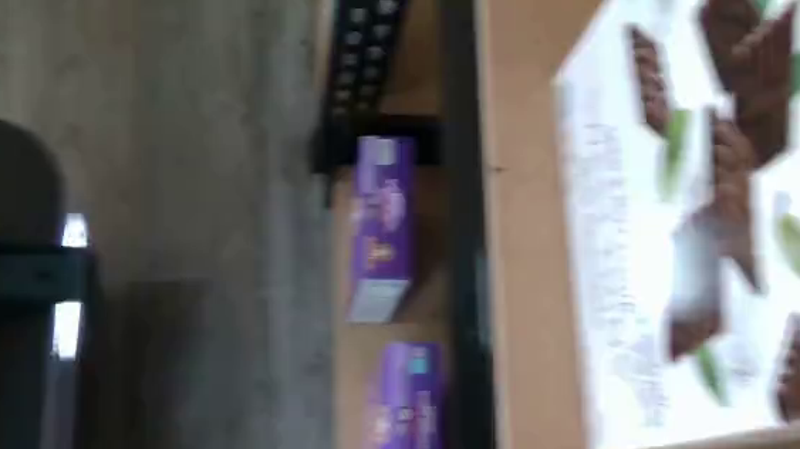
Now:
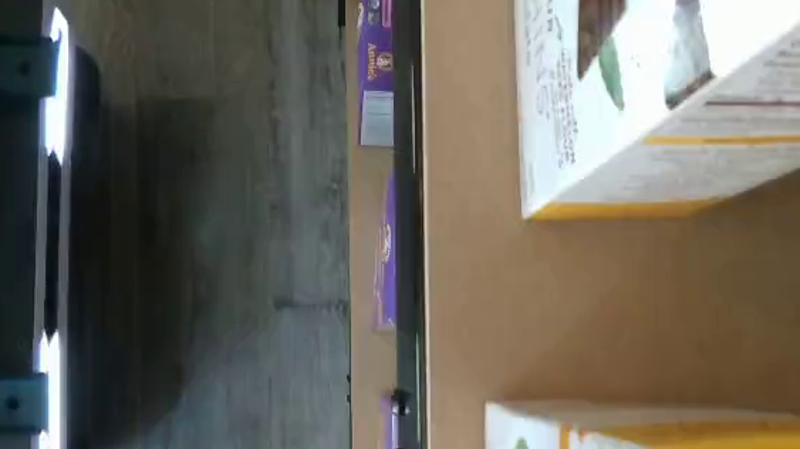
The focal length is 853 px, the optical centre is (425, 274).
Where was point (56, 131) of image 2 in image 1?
[66, 333]
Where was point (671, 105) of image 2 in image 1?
[785, 418]
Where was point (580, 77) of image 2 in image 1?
[670, 363]
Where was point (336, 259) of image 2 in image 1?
[320, 436]
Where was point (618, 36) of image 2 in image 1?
[718, 346]
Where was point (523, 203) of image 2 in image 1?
[591, 444]
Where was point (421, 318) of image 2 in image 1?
out of view
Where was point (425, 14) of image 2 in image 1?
[498, 278]
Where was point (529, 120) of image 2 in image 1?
[599, 375]
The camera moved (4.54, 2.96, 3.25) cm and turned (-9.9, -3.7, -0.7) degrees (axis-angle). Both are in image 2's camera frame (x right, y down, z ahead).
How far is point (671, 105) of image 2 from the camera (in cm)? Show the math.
Match in image 1: (785, 418)
Lens distortion: small
With the camera's turn undone = (785, 418) rotated by (9.9, 3.7, 0.7) degrees = (845, 276)
Shift in x = 845 - 671 = 174 px
Pixels from centre = 845 - 425 = 420 px
Depth = (focal length × move right - pixels from centre × move ahead) / shift = (853 × 4.54 - 420 × 3.25) / 174 = (3872.62 - 1365) / 174 = 2507.62 / 174 = 14.4 cm
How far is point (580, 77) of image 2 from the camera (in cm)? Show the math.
Match in image 1: (670, 363)
Lens distortion: small
With the camera's turn undone = (670, 363) rotated by (9.9, 3.7, 0.7) degrees = (730, 219)
Shift in x = 730 - 580 = 150 px
Pixels from centre = 730 - 425 = 305 px
Depth = (focal length × move right - pixels from centre × move ahead) / shift = (853 × 4.54 - 305 × 3.25) / 150 = (3872.62 - 991.25) / 150 = 2881.37 / 150 = 19.2 cm
